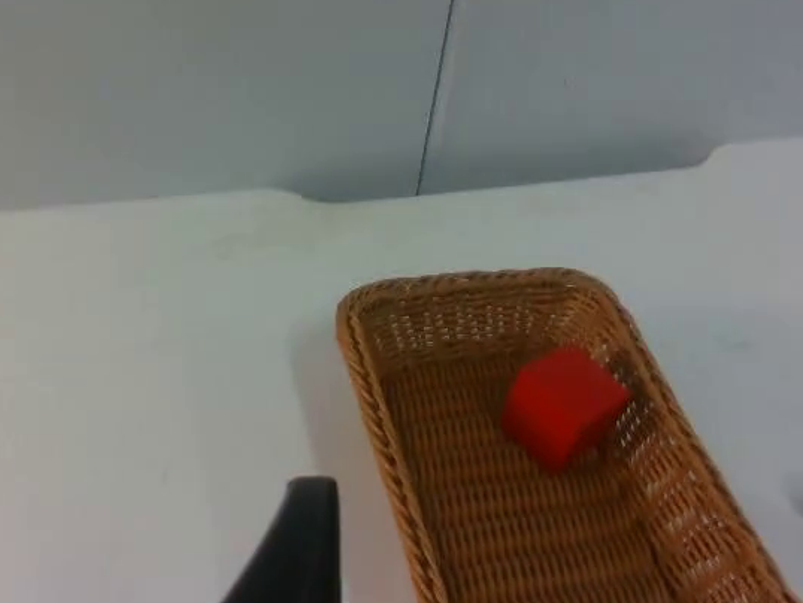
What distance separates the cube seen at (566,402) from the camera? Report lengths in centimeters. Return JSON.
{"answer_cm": 54.1}
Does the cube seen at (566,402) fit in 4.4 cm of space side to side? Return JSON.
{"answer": false}
